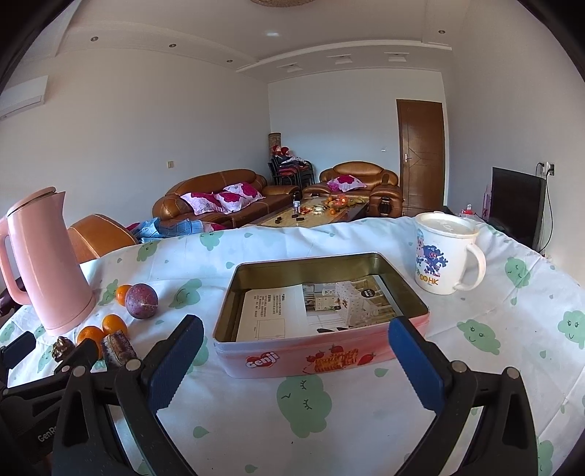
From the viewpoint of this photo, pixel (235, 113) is 331 centimetres away.
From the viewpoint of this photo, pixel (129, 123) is 175 centimetres away.
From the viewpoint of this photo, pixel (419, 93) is 291 centimetres away.
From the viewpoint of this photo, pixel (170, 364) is 7 centimetres away.
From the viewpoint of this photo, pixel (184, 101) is 236 centimetres away.
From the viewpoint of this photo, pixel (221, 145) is 318 centimetres away.
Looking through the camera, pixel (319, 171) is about 426 centimetres away.
